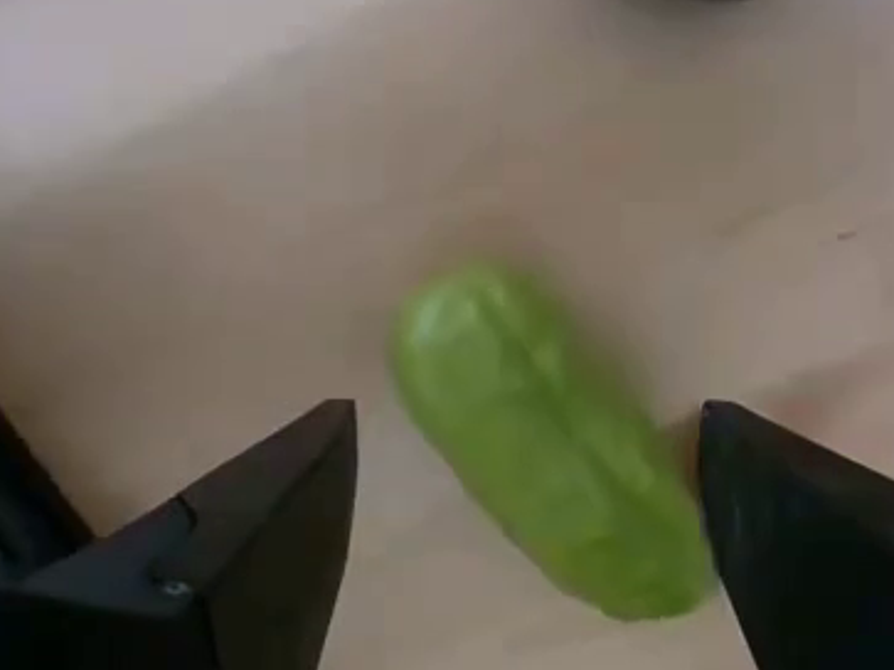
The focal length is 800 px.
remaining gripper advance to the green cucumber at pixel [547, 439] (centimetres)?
approx. 7.6 cm
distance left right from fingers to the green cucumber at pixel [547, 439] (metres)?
0.018 m right
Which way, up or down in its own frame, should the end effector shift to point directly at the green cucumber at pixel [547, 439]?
down
